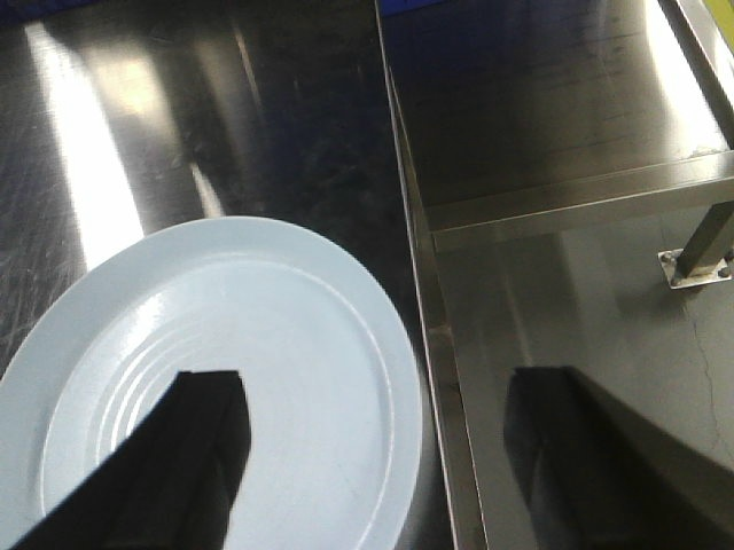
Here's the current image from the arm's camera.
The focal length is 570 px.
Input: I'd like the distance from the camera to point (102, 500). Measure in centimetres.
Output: approximately 7.5 centimetres
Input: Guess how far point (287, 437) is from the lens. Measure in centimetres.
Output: approximately 22.6 centimetres
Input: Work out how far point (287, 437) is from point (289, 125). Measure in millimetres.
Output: approximately 166 millimetres
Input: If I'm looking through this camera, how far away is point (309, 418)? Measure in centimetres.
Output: approximately 22.8 centimetres
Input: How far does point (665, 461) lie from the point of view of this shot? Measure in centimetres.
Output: approximately 7.9 centimetres
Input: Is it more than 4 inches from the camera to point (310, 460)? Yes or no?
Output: yes
